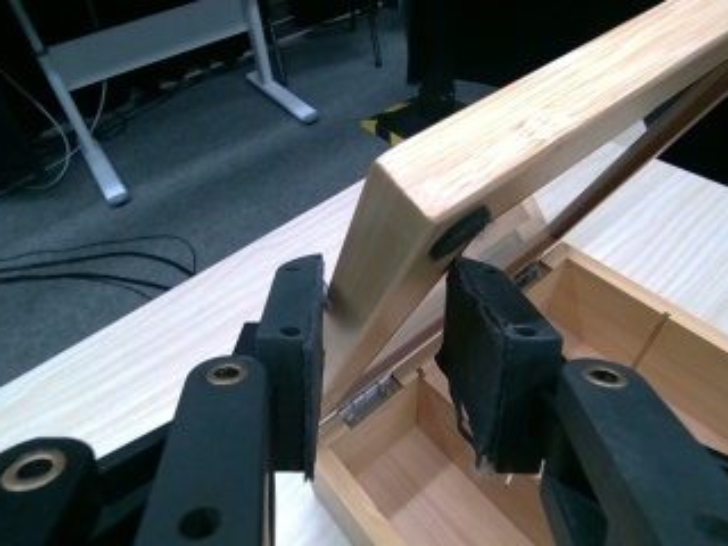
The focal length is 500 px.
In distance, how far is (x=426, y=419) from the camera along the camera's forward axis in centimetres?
31.8

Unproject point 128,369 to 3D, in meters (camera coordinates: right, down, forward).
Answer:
(-0.192, 0.079, 0.393)

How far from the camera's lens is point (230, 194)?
5.377ft

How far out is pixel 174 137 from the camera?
75.74 inches

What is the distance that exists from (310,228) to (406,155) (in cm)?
42.9

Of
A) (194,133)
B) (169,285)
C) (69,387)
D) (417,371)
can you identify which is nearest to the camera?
(417,371)

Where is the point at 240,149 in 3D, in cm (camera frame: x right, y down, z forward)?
(-46.6, -46.6, 183.5)

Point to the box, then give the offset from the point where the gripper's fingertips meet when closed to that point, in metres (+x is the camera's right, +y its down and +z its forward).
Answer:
(431, 478), offset (0.038, 0.124, 0.203)

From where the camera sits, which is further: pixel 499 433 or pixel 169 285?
pixel 169 285

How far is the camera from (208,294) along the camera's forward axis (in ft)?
1.46

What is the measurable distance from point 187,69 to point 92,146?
75.9 centimetres

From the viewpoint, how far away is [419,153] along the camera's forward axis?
0.07 metres

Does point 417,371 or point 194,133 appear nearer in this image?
point 417,371

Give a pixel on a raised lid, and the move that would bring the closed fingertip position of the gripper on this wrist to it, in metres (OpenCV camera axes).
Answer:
(544, 126), offset (0.022, -0.030, -0.038)

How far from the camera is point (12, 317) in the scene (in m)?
1.32

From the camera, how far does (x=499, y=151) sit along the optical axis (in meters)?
0.07

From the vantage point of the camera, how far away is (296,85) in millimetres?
2158

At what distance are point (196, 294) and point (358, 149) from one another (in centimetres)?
141.0

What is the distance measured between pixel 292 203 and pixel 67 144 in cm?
106.3
